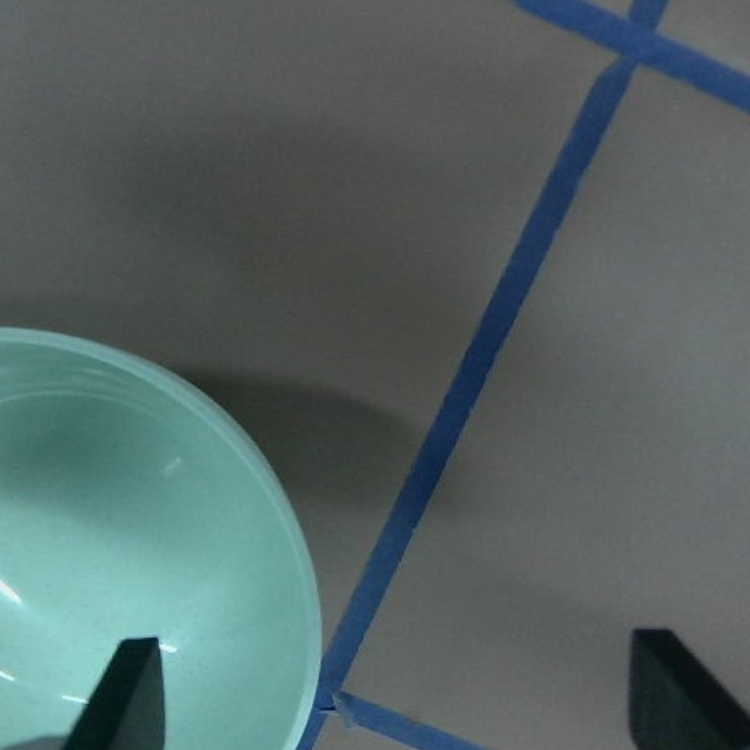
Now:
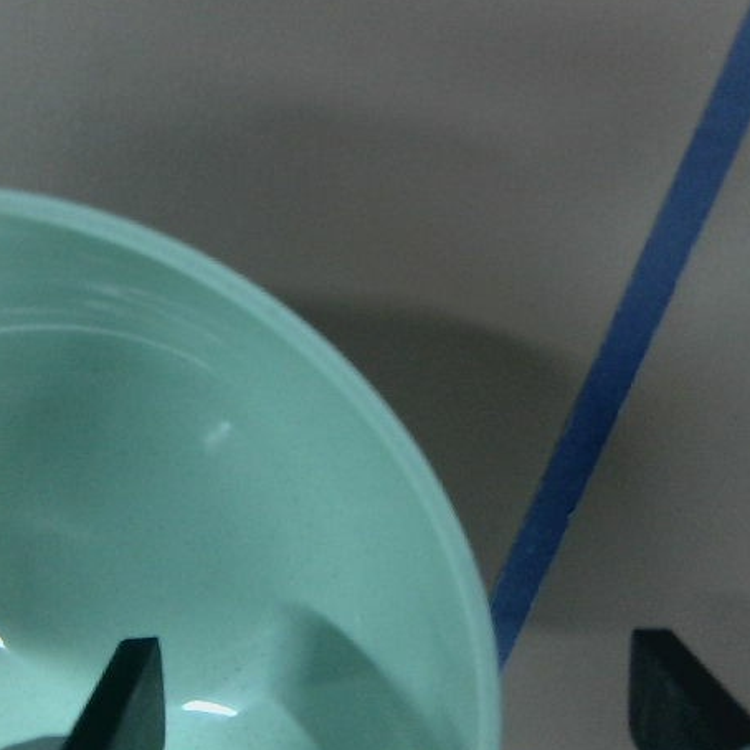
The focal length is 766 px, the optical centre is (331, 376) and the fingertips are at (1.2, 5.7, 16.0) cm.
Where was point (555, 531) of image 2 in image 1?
[403, 540]
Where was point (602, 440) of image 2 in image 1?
[435, 479]
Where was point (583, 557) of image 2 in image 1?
[422, 558]
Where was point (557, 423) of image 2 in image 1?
[406, 466]
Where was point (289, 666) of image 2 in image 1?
[213, 625]
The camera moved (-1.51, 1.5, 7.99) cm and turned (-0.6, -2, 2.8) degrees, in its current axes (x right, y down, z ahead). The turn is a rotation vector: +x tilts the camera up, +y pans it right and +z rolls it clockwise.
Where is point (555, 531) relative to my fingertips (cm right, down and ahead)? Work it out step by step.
Same point in image 1: (403, 540)
Lens distortion: small
Without the rotation = (403, 540) rotated by (0.6, 2, -2.8) degrees = (438, 528)
Parallax in x = 438 - 555 = -117 px
Pixels from centre = 438 - 331 = 107 px
Depth = (focal length * move right - pixels from centre * move ahead) / parallax = (766 * (-1.51) - 107 * 7.99) / (-117) = (-1156.66 - 854.93) / (-117) = -2011.59 / (-117) = 17.2 cm
Right of the camera = (x - centre x) * depth / focal length = (555 - 331) * 17.2 / 766 = 5.0 cm
Down from the camera = (y - centre y) * depth / focal length = (531 - 376) * 17.2 / 766 = 3.5 cm
From the fingertips = (right, down, depth) - fingertips = (5.0, 3.5, 17.2) - (1.2, 5.7, 16.0) = (3.8, -2.2, 1.2) cm
Between the fingers? no
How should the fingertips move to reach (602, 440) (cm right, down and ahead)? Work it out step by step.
Same point in image 1: (435, 479)
Lens distortion: small
Without the rotation = (435, 479) rotated by (0.6, 2, -2.8) degrees = (467, 466)
Parallax in x = 467 - 602 = -135 px
Pixels from centre = 467 - 331 = 136 px
Depth = (focal length * move right - pixels from centre * move ahead) / parallax = (766 * (-1.51) - 136 * 7.99) / (-135) = (-1156.66 - 1086.64) / (-135) = -2243.3 / (-135) = 16.6 cm
Right of the camera = (x - centre x) * depth / focal length = (602 - 331) * 16.6 / 766 = 5.9 cm
Down from the camera = (y - centre y) * depth / focal length = (440 - 376) * 16.6 / 766 = 1.4 cm
From the fingertips = (right, down, depth) - fingertips = (5.9, 1.4, 16.6) - (1.2, 5.7, 16.0) = (4.7, -4.3, 0.6) cm
Between the fingers? no
